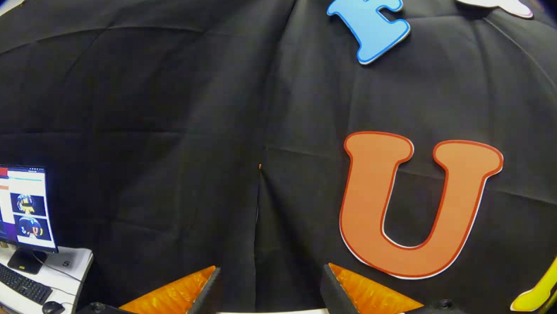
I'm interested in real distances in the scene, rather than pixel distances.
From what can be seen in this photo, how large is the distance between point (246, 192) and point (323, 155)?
0.908ft

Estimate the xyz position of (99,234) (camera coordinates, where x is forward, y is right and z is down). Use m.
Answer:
(0.591, -0.662, 0.307)

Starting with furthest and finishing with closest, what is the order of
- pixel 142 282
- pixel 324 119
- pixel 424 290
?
pixel 142 282
pixel 324 119
pixel 424 290

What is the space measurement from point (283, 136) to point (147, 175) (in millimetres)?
427

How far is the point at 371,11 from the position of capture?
16.02 inches

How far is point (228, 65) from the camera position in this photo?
0.599m

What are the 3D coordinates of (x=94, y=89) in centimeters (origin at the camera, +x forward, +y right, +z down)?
(48.7, -55.4, -24.8)

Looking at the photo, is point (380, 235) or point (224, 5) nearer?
point (380, 235)

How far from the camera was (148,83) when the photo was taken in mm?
546

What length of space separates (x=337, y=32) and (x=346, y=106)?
25.5cm

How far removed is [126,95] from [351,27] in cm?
65.1

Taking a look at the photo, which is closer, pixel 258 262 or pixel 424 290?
pixel 424 290

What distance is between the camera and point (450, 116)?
28.4cm

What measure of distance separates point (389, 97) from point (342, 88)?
0.433ft

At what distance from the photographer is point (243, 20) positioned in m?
0.585

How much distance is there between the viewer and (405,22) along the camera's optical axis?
1.107ft

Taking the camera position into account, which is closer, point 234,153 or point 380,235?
point 380,235

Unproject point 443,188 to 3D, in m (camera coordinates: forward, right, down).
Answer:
(0.280, 0.258, 0.050)

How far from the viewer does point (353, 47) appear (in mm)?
469

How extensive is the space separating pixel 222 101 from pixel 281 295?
0.697m

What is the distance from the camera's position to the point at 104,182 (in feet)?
1.852

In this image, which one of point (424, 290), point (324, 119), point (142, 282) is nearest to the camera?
point (424, 290)

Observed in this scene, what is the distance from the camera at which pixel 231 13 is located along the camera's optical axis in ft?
1.872
